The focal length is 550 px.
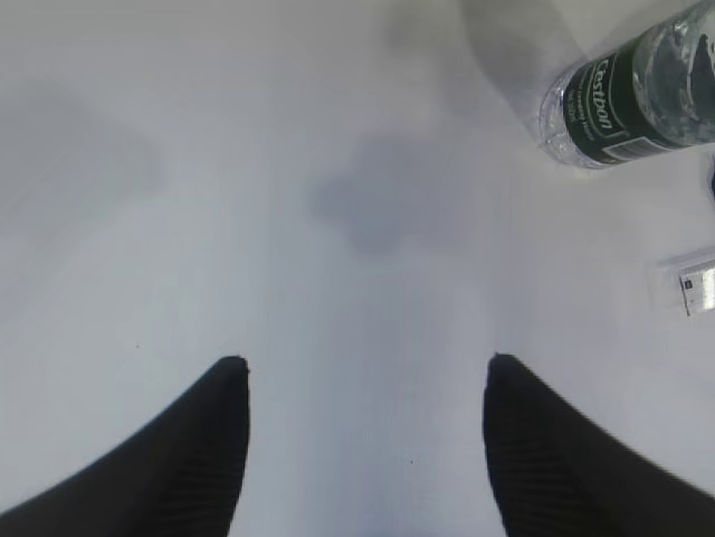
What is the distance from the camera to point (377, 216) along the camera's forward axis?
0.960 feet

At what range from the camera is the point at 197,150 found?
272 millimetres

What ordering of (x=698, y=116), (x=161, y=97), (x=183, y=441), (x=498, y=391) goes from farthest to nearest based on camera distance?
(x=161, y=97)
(x=698, y=116)
(x=498, y=391)
(x=183, y=441)

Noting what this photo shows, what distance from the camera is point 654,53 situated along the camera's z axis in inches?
9.16

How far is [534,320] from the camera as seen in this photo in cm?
31.3

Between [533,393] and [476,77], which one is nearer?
[533,393]

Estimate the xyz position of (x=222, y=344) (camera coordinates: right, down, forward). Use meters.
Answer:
(-0.067, 0.047, 0.273)

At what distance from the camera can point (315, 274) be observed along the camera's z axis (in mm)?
284

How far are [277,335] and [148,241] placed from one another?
0.256ft

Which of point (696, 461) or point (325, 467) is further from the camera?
point (696, 461)

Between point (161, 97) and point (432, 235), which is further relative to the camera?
point (432, 235)

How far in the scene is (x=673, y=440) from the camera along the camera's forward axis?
1.092 ft

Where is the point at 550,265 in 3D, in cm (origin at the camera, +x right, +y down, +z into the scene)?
(11.0, 0.9, 31.6)

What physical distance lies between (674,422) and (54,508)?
35.7 centimetres

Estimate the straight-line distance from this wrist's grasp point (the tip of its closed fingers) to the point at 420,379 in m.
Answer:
0.18

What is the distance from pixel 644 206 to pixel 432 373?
164 millimetres

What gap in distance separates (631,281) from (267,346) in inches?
8.51

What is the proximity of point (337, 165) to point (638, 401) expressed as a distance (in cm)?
22.5

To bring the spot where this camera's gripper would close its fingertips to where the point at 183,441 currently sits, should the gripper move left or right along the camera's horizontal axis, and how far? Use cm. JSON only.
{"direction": "left", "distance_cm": 2.9}

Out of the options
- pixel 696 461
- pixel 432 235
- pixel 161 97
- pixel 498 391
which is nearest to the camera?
pixel 498 391

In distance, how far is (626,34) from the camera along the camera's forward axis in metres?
0.33

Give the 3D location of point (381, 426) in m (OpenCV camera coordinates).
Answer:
(0.013, 0.093, 0.291)

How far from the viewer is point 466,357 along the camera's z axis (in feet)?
0.99

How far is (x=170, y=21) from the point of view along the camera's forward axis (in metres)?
0.27

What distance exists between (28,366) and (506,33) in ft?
0.98

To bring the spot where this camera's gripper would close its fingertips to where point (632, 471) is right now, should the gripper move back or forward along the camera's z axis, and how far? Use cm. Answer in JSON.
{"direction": "back", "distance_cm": 4.4}

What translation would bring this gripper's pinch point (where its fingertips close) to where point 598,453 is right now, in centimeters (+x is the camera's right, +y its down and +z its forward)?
(3.3, -0.2, -4.0)
